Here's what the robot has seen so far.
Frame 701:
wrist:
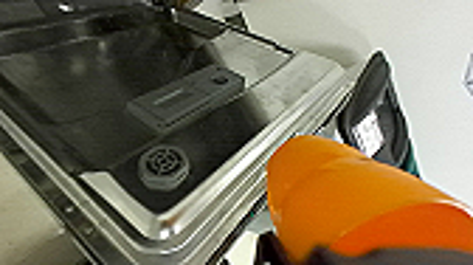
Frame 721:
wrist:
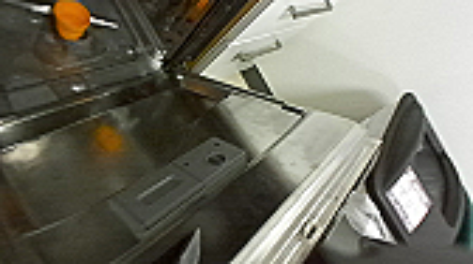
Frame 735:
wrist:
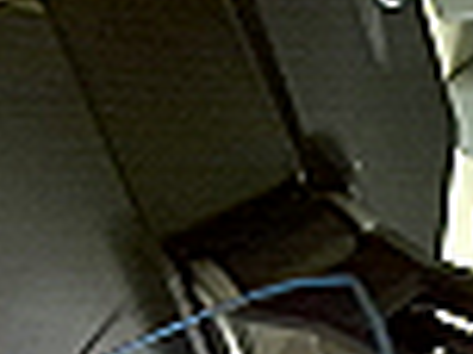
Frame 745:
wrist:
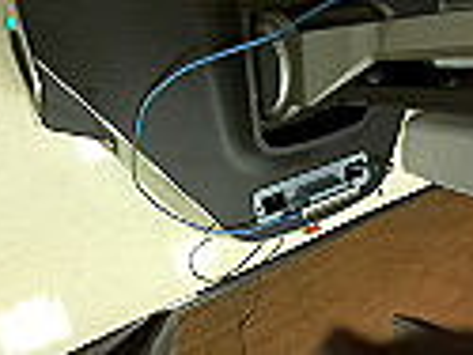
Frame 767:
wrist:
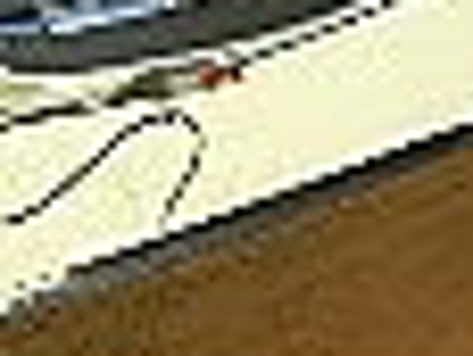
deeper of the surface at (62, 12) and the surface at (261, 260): surface at (261, 260)
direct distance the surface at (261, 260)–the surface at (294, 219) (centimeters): 7.0
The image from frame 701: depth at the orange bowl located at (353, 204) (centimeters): 9.8
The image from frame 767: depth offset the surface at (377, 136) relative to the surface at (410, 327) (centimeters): -16.3
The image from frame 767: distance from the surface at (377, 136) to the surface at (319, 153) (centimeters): 9.5
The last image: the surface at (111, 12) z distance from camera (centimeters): 39.3
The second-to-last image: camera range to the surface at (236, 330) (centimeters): 100.9
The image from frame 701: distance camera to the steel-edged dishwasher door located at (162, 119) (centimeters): 33.0
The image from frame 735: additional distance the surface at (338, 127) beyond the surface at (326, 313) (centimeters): 21.4
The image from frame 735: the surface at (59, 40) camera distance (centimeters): 49.8
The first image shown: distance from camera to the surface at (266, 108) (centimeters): 38.2
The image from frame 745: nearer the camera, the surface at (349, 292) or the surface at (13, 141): surface at (13, 141)
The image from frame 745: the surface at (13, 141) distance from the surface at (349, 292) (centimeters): 112.8
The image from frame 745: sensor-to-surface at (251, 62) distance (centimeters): 39.3
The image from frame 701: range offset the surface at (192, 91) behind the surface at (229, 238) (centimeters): 9.3
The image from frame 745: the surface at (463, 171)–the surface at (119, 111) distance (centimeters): 100.9
